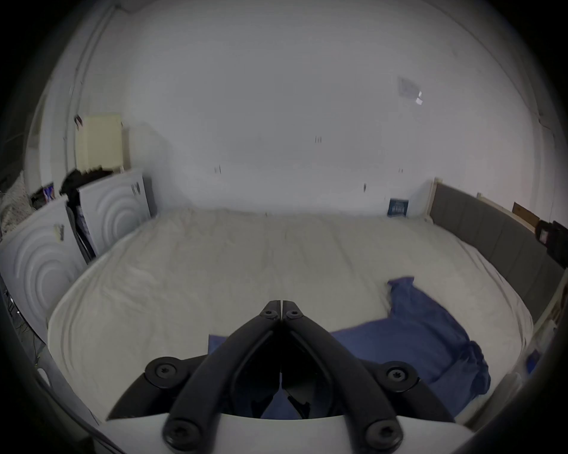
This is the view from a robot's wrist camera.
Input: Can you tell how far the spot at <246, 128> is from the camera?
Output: 91.5 centimeters
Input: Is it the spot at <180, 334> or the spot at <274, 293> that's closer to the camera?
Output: the spot at <180, 334>
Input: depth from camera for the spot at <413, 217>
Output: 103.9 centimeters
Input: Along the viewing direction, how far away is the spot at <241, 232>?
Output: 76.3 centimeters
